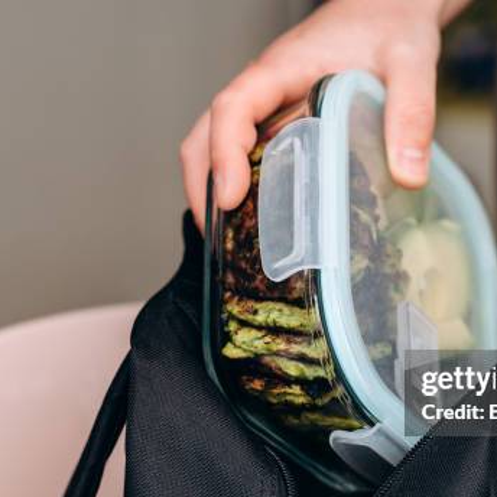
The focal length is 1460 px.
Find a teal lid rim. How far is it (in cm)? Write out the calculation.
Pixel: (340, 253)
Edges: (363, 71), (412, 444)
Span in the image = √((412 − 363)² + (444 − 71)²) = 376 px
True span ≈ 14.8 cm
Distance from the camera = focal length × true span ÷ span in the image = 1460 × 14.8 ÷ 376 = 57.5 cm
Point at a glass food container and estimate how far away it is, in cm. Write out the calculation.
Pixel: (341, 285)
Edges: (324, 481), (364, 74)
Span in the image = √((364 − 324)² + (481 − 74)²) = 409 px
True span ≈ 16.7 cm
Distance from the camera = focal length × true span ÷ span in the image = 1460 × 16.7 ÷ 409 = 59.6 cm
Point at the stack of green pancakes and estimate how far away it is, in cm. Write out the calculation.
Pixel: (294, 324)
Edges: (262, 145), (308, 428)
Span in the image = √((308 − 262)² + (428 − 145)²) = 287 px
True span ≈ 11.6 cm
Distance from the camera = focal length × true span ÷ span in the image = 1460 × 11.6 ÷ 287 = 59.0 cm
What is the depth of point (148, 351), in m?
0.588
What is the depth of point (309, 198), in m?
0.574
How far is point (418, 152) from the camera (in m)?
0.635
